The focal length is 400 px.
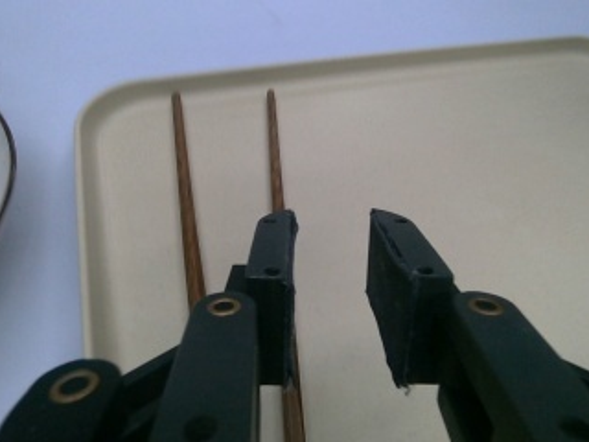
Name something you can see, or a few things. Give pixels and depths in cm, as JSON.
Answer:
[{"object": "chopsticks", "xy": [188, 212], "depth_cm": 17.3}]

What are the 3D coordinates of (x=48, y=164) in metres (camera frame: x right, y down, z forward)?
(-0.116, -0.027, 0.186)

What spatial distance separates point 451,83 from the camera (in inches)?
10.35

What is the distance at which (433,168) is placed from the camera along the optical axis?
211mm

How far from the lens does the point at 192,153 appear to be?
19.9 centimetres

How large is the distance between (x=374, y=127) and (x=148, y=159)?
0.123 m

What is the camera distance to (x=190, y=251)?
0.529ft

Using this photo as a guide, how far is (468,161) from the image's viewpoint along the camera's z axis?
218 millimetres

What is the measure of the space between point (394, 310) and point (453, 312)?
0.56 inches

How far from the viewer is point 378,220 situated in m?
0.095

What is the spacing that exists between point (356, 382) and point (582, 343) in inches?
3.76

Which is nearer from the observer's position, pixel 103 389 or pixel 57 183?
pixel 103 389

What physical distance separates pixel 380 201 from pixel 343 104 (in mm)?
75

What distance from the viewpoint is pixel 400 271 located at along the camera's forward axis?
3.10 inches

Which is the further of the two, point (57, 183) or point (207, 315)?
point (57, 183)

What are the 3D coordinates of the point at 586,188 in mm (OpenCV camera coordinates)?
(157, -17, 215)

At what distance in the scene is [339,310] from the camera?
0.156 m

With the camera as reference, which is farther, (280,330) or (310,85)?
(310,85)
